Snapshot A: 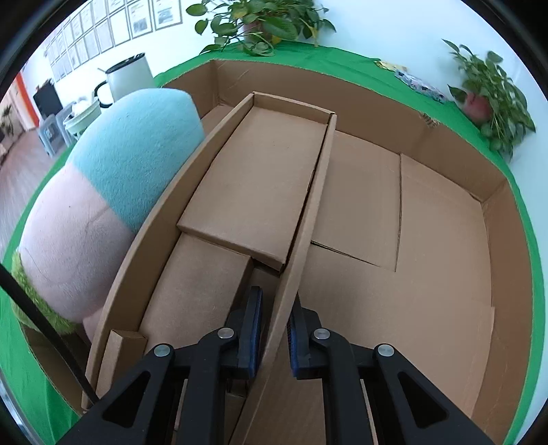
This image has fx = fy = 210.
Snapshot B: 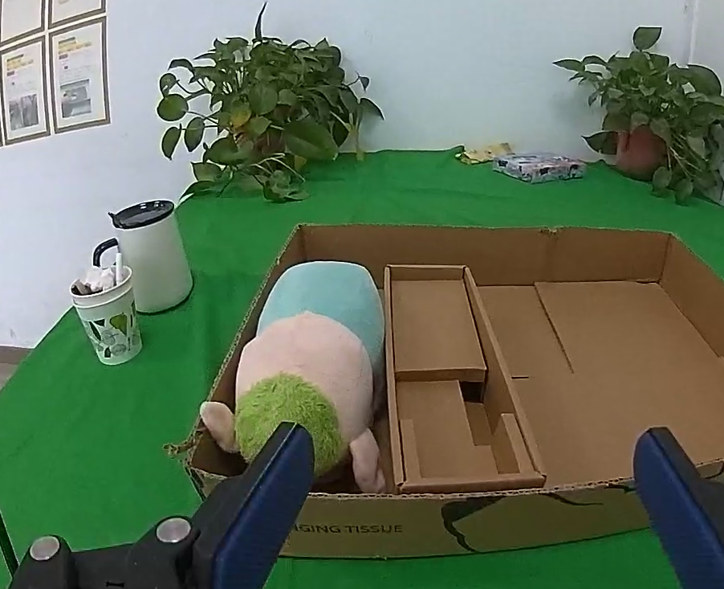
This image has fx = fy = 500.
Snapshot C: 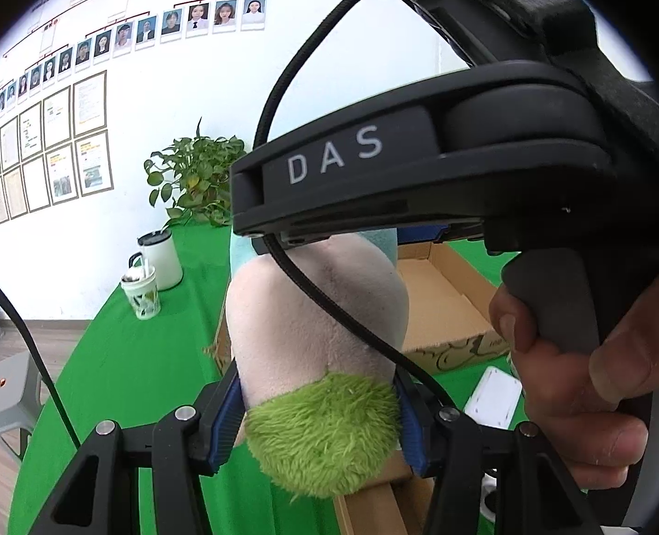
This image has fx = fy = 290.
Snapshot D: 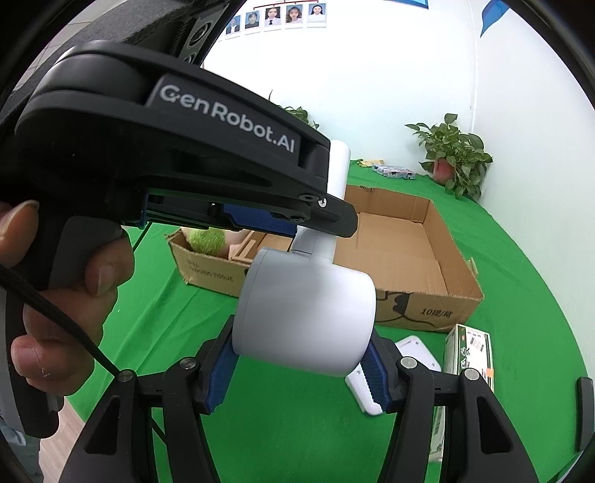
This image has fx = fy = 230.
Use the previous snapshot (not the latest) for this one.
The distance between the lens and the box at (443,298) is 0.51 m.
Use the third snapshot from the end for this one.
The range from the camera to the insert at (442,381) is 0.35 m.
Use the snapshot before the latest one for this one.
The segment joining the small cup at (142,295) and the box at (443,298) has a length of 0.55 m.
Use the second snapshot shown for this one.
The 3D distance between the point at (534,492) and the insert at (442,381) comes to 0.14 m.
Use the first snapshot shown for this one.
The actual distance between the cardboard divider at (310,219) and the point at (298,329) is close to 0.05 m.
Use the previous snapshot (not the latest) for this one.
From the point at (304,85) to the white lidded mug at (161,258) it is 1.00 m.
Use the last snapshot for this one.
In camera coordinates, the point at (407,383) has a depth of 0.07 m.
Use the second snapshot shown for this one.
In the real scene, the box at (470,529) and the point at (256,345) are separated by 0.16 m, point to point.
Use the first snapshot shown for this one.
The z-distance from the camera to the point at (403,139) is 0.20 m.
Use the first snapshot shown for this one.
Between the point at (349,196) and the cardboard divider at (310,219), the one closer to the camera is the cardboard divider at (310,219).
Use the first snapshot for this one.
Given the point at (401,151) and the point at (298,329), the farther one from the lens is the point at (401,151).
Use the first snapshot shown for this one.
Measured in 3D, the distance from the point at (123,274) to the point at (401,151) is 0.30 m.
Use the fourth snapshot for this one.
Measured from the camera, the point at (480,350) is 0.20 m away.
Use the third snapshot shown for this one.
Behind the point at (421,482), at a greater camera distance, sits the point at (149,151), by 0.91 m.
